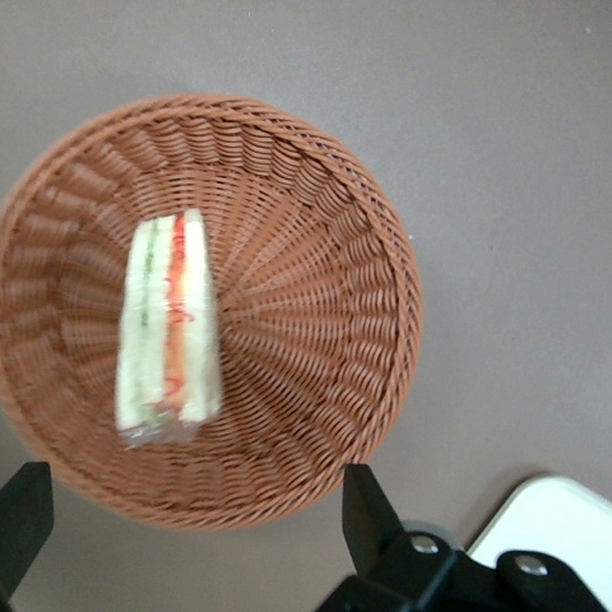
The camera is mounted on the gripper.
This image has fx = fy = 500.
In a straight line, is the sandwich more than 0.07 metres from where the gripper's fingertips are? Yes
For the sandwich, the stationary target, which direction must the round reddish-brown basket seen at (362, 255) be moved horizontally in the image? left
right or left: gripper position relative to the cream tray seen at (573, 523) in the photo? left
In this photo, which way must the round reddish-brown basket seen at (362, 255) travel vertically to reach the cream tray seen at (573, 523): up or down? down
Moving forward 0.1 metres, would the gripper's fingertips stop short of the round reddish-brown basket seen at (362, 255)? Yes
